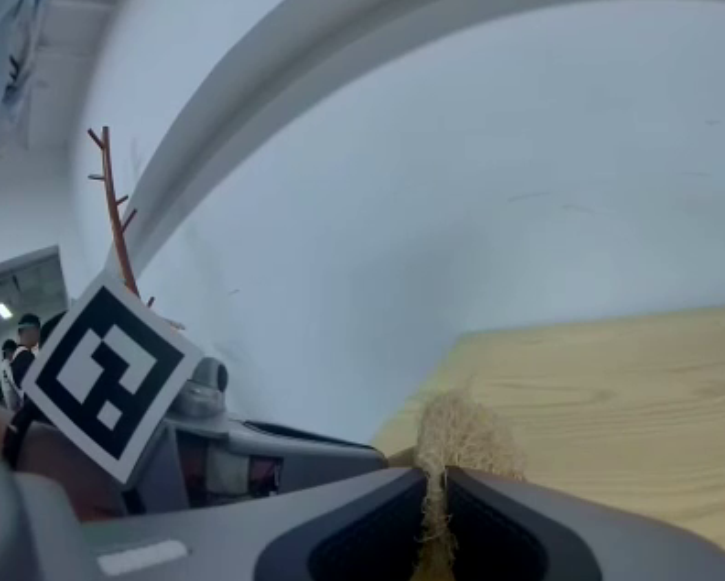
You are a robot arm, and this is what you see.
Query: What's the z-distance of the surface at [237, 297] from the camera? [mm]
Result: 963
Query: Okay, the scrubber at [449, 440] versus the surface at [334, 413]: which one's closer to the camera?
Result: scrubber at [449, 440]
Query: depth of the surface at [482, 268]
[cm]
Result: 47.7
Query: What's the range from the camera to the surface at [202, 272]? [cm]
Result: 106.8
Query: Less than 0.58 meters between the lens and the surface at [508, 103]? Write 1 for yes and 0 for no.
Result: 1
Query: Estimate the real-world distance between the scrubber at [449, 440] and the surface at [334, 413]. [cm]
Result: 80.5
